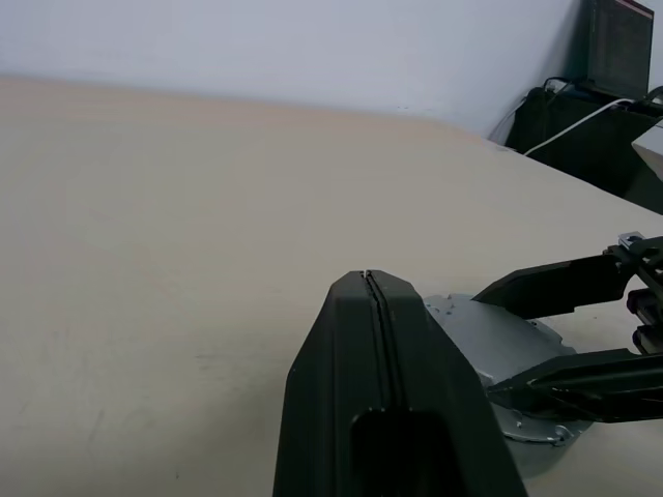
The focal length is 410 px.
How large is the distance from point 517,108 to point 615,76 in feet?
0.744

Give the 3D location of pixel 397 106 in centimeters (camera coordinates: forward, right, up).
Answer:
(81.0, 13.2, 28.9)

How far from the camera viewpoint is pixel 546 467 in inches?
5.79

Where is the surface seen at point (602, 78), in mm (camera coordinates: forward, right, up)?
(888, 598, 382)

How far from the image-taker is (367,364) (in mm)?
63

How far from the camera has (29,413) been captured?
0.474ft

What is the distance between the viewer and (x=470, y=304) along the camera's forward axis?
0.193 m

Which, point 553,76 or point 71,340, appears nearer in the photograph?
point 71,340

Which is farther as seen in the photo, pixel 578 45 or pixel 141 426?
pixel 578 45

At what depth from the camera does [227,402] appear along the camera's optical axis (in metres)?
0.164

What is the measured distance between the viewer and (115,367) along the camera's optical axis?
169mm

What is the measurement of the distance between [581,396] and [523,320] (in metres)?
0.067

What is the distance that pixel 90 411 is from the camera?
150 mm

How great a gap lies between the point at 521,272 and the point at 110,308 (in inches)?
7.89

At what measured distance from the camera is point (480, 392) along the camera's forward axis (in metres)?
0.062

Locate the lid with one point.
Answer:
(487, 331)

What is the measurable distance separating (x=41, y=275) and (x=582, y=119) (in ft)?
3.205
